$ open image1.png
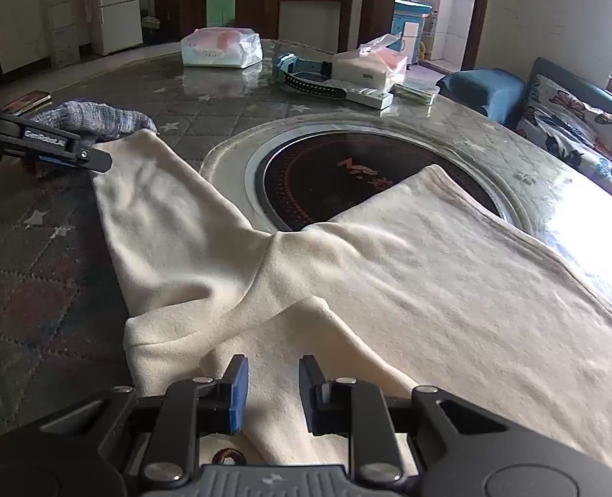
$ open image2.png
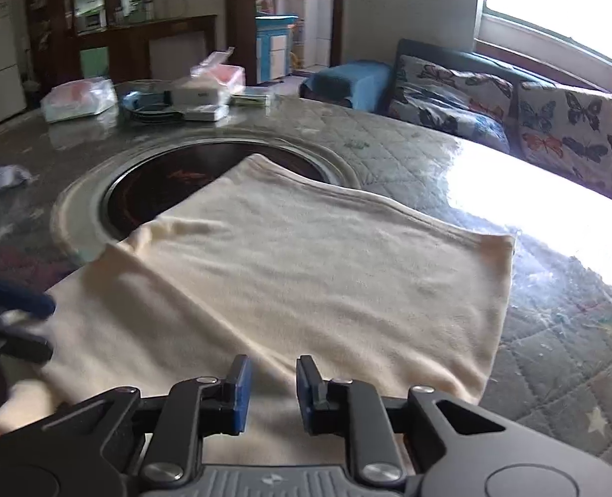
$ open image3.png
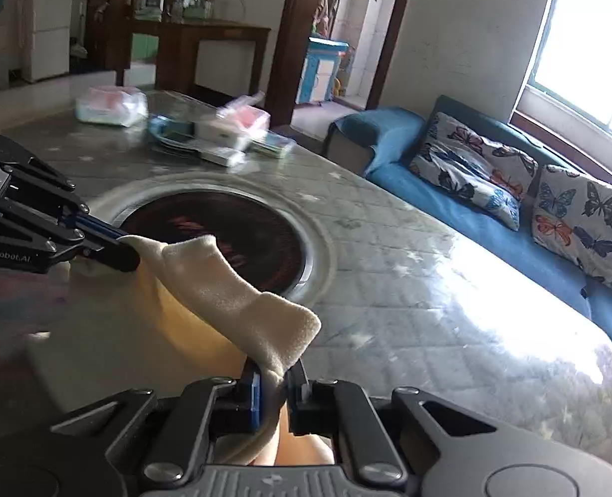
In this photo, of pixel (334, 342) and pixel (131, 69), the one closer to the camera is pixel (334, 342).
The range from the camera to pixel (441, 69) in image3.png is 188.4 cm.
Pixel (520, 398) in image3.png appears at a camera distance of 33.6 cm.
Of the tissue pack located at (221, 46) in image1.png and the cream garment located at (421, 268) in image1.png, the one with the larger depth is the tissue pack.
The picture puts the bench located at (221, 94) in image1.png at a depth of 48.8 cm.
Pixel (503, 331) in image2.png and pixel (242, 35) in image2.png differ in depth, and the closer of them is pixel (503, 331) in image2.png.
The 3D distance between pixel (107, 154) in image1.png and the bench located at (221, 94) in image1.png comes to 23.8 cm.
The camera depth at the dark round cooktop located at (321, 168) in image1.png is 35.3 cm.
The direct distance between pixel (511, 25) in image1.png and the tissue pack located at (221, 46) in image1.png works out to 188.5 cm.
